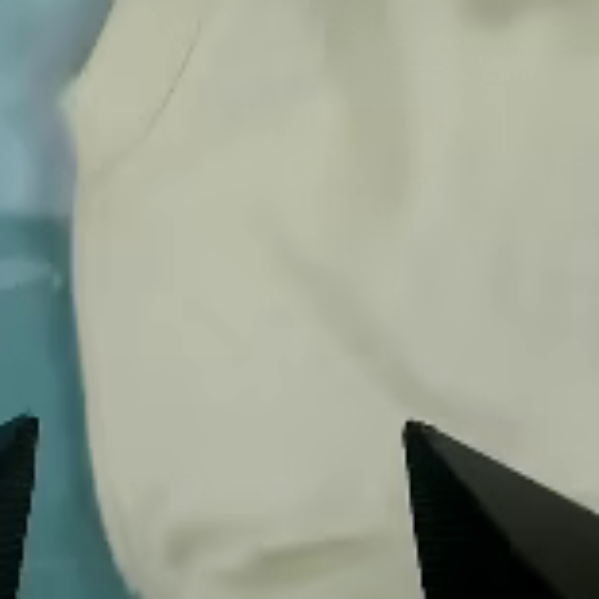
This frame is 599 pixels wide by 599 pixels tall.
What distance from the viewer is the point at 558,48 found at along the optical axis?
1.029 feet

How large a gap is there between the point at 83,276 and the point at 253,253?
5.4 cm

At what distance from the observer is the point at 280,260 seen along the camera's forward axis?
11.66 inches

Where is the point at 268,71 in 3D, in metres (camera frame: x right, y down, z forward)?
(-0.009, -0.066, 0.268)

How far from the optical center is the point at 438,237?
322mm

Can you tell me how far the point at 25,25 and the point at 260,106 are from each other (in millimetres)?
71

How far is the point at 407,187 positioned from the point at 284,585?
0.16 m

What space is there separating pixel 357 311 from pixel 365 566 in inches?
4.61

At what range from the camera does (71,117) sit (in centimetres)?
24.8

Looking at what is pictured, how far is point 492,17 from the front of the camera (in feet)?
0.98

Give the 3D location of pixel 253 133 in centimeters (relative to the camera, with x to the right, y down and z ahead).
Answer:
(-1.4, -4.9, 27.3)

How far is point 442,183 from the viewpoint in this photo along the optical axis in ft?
1.03

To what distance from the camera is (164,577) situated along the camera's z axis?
12.94 inches

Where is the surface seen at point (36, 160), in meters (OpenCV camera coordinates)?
(-0.071, -0.038, 0.248)

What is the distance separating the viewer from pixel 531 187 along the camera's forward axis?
332 millimetres

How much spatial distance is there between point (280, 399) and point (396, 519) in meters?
0.09

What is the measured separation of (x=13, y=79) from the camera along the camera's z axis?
0.24 m

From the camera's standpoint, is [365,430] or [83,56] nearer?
[83,56]

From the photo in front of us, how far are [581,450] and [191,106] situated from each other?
0.24 metres
